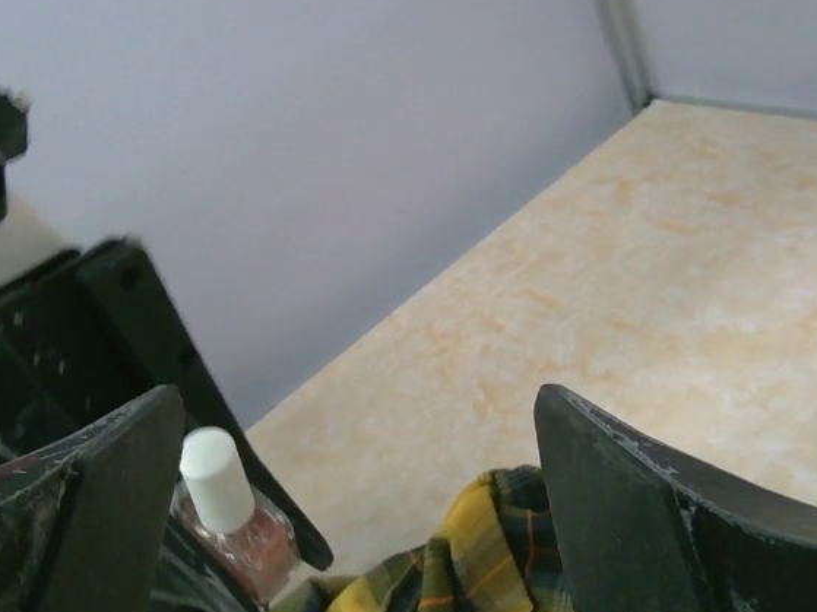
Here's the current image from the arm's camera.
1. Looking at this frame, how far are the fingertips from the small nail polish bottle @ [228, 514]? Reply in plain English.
My estimate: 6.1 cm.
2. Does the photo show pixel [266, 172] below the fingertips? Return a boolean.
False.
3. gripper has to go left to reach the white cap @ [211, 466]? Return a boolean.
True
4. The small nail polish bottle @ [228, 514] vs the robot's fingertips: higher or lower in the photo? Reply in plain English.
The small nail polish bottle @ [228, 514] is lower in the photo.
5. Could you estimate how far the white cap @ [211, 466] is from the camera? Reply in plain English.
Roughly 16.6 cm from the viewpoint.
